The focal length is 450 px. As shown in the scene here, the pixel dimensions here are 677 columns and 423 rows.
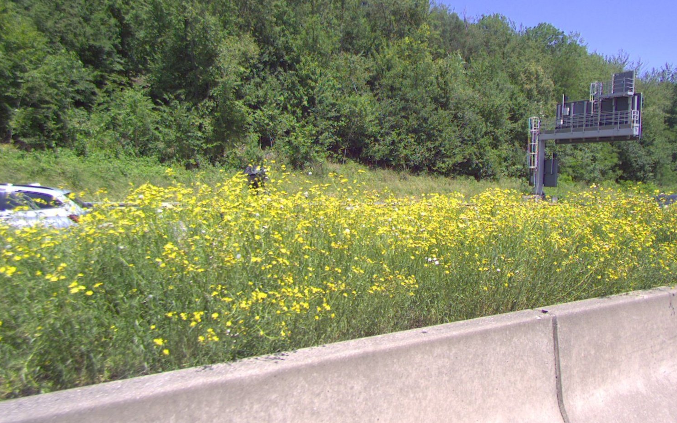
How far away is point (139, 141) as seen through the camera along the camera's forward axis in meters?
29.4

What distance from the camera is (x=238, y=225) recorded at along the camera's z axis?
226cm

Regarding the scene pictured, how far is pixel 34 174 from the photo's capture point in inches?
846

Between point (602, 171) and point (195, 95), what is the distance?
50.9 m

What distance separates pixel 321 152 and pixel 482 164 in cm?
1794

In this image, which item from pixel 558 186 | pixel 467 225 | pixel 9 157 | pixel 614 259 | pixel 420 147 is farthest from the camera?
pixel 558 186

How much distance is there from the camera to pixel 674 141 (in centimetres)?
7252

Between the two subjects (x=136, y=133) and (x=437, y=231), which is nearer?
(x=437, y=231)

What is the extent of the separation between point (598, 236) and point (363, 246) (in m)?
2.09

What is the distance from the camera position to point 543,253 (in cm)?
289

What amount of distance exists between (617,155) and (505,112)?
75.3ft

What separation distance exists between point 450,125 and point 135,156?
2615 centimetres

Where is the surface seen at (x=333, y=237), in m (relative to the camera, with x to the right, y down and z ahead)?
(-0.02, 0.13, 2.39)

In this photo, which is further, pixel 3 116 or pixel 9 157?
pixel 3 116

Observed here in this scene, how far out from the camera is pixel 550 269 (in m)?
3.00

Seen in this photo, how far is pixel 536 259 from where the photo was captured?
2.92 metres

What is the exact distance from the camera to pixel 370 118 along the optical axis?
39.4 meters

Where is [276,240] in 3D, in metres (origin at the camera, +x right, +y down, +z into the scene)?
(-0.34, 0.15, 2.50)

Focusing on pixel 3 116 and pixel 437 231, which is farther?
pixel 3 116

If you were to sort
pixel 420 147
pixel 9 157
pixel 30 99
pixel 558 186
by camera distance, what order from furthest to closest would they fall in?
pixel 558 186 → pixel 420 147 → pixel 30 99 → pixel 9 157

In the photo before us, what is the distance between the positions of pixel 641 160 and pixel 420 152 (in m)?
39.8

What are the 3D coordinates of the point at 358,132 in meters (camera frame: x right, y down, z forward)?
(1.78, -6.58, 38.89)

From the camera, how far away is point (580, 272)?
117 inches
